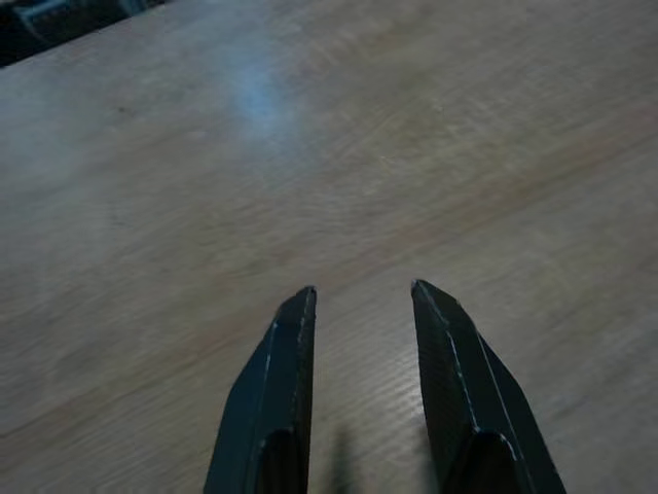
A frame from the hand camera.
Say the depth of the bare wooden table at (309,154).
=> 28.3 cm.
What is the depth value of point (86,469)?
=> 19.4 cm.
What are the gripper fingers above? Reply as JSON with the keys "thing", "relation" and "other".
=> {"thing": "gripper fingers", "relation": "above", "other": "wood-grain surface"}
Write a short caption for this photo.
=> Open gripper over an empty wooden surface
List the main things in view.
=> Two dark gripper fingers, a wood-grain surface
